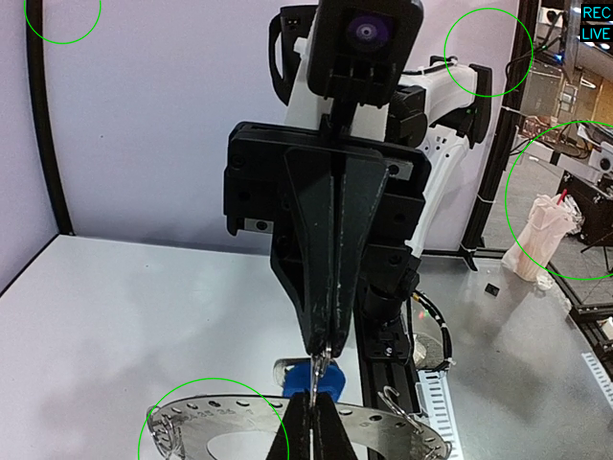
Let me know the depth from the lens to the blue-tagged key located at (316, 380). 99 millimetres.
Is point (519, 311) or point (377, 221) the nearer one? Point (377, 221).
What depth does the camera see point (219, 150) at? 620 millimetres.
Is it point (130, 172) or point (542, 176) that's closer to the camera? Point (130, 172).
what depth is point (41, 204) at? 625 millimetres.
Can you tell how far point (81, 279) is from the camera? 549 millimetres.
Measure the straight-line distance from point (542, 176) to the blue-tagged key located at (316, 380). 4644 millimetres.
